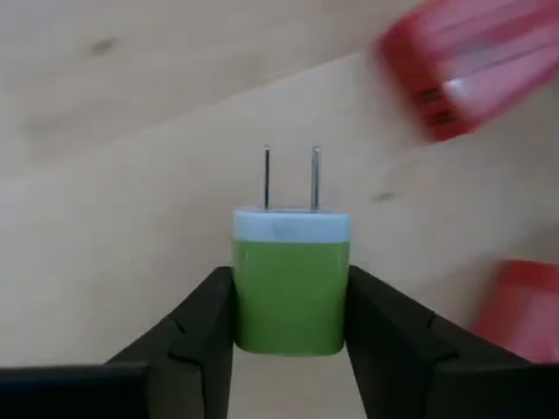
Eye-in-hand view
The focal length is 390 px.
Which one's nearer, the surface at 407,381 or the surface at 19,95? -> the surface at 407,381
Which one's nearer, the surface at 210,292 or the surface at 340,365? -> the surface at 210,292
Looking at this photo, what's the depth of the surface at 415,286? -> 158 mm
At what distance from the camera does the surface at 149,29 appear? -> 140 mm
how far away is the surface at 89,280 from the camera in this shot -> 132 mm
What distance separates the surface at 89,280 from the surface at 19,95? -> 70 mm
Give me the direct distance from the surface at 210,292 to the surface at 415,286. -> 101 mm
